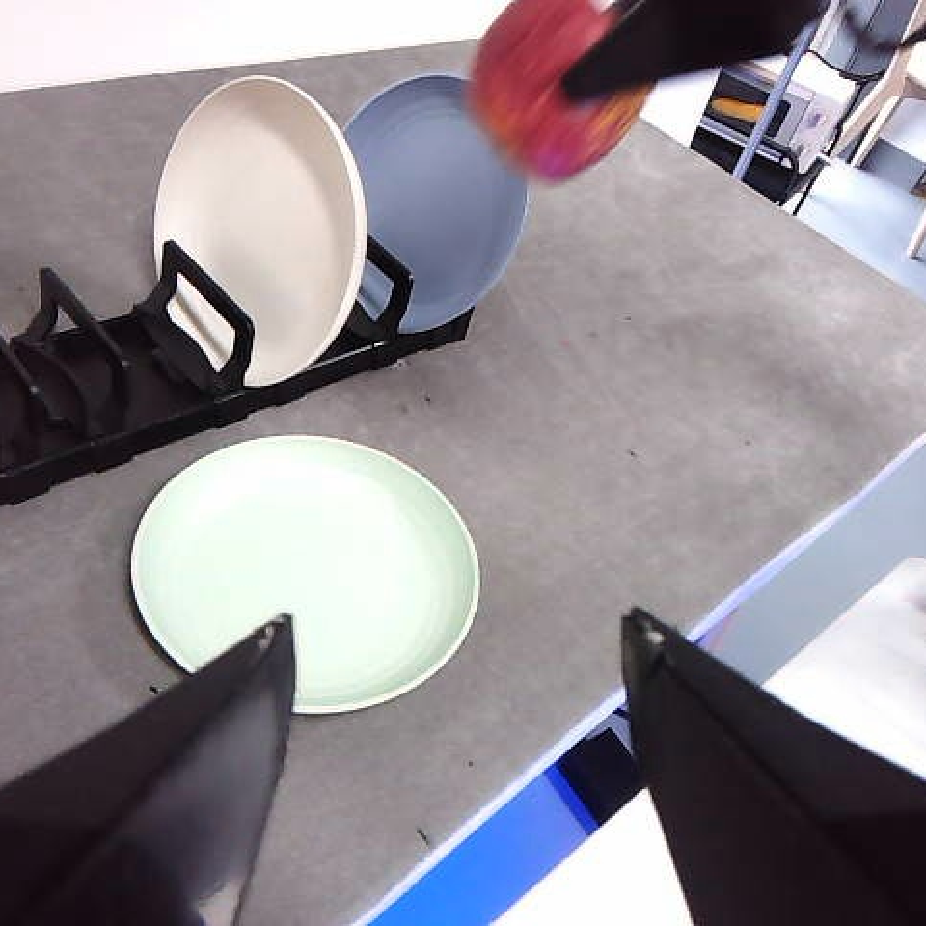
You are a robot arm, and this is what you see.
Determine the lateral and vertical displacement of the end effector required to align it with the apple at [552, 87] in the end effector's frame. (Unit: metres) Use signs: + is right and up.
[0.031, 0.087]
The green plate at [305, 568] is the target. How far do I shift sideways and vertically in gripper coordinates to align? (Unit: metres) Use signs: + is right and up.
[-0.093, -0.172]
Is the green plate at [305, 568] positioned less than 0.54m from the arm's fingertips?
yep
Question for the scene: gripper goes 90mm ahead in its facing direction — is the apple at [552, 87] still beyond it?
yep
